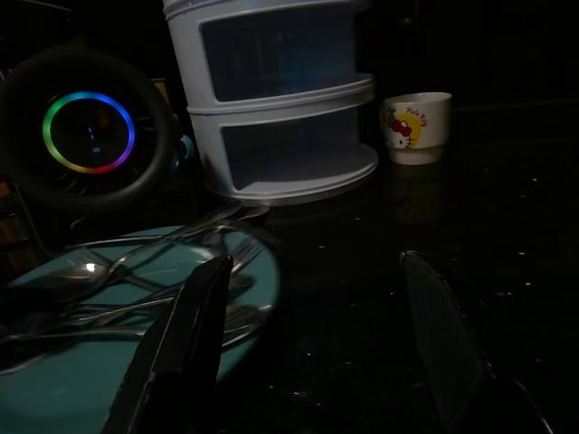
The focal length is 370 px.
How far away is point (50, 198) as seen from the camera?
1.051 feet

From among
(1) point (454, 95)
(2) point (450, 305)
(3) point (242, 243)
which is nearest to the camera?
(2) point (450, 305)

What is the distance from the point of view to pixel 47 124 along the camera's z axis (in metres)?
0.322

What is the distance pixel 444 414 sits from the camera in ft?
0.252

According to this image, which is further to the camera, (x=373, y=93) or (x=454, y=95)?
(x=454, y=95)

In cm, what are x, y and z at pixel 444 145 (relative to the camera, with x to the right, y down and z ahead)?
(20.5, -8.7, 47.9)

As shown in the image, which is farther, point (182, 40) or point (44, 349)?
point (182, 40)

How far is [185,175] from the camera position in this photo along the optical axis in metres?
0.386

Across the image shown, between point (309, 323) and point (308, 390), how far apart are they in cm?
5.0

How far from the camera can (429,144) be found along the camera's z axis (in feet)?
1.524

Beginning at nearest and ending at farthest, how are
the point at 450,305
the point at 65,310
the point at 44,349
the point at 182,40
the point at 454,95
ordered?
the point at 450,305, the point at 44,349, the point at 65,310, the point at 182,40, the point at 454,95

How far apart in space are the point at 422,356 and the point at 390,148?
433mm

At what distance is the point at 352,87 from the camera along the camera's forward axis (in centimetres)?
39.1

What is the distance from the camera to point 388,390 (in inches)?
6.95

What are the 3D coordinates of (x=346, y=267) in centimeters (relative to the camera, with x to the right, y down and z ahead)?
(4.5, 4.4, 28.4)

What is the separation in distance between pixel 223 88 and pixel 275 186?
0.406ft

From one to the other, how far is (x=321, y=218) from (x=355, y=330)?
171 millimetres

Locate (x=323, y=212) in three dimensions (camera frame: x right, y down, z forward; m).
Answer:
(0.036, 0.002, 0.389)

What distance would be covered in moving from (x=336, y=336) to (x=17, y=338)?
21.0 cm

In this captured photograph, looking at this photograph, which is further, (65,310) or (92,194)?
(92,194)

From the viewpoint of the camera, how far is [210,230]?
0.348 m

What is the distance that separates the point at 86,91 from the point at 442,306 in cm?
35.6

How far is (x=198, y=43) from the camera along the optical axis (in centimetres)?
36.8
